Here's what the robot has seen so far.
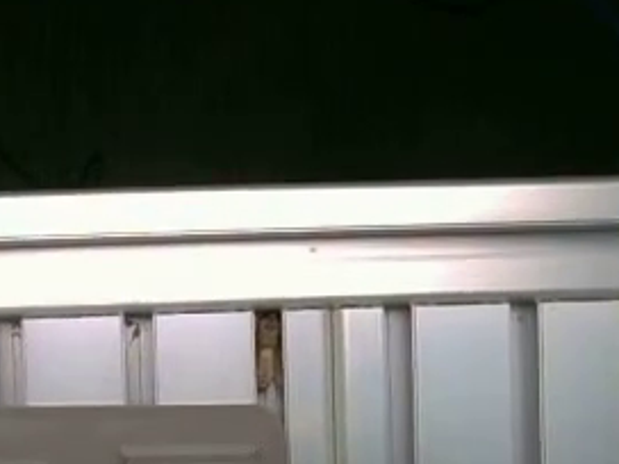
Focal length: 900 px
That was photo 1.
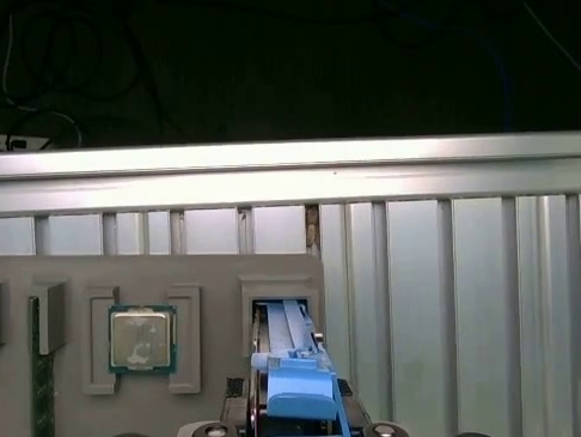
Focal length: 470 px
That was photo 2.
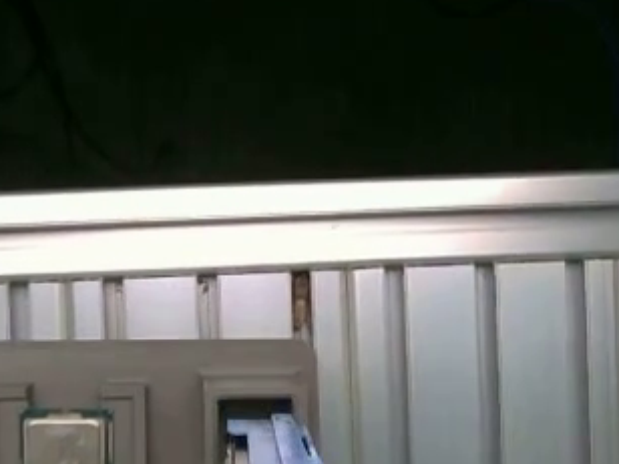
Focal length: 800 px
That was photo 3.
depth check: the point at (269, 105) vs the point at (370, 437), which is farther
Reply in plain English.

Looks like the point at (269, 105).

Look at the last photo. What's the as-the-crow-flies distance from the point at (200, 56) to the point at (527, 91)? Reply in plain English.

Somewhere around 48.6 cm.

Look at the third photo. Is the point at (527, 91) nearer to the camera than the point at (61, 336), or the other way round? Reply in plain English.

the point at (61, 336)

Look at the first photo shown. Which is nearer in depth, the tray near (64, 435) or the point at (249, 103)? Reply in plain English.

The tray near (64, 435) is the nearer one.

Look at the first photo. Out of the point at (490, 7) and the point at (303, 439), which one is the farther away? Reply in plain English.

The point at (490, 7) is more distant.

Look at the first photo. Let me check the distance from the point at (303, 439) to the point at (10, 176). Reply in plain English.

About 88.6 cm, straight-line.

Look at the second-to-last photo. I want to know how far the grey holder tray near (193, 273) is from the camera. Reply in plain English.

It's about 26.7 cm away.

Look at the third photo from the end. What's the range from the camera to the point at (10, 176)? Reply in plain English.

About 107.2 cm.

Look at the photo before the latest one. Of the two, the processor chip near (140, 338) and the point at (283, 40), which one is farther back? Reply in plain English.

My answer is the point at (283, 40).

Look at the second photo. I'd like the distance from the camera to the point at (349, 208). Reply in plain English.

The point at (349, 208) sits about 28.4 cm away.

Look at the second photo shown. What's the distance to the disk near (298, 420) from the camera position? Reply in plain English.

It's 12.5 cm away.

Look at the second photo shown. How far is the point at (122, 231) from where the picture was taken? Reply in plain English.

Looks like 27.3 cm.

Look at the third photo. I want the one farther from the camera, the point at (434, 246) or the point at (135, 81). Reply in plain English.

The point at (135, 81) lies farther out.

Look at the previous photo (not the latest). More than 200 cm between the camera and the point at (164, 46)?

no

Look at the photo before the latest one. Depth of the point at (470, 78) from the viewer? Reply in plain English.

Somewhere near 113.3 cm.

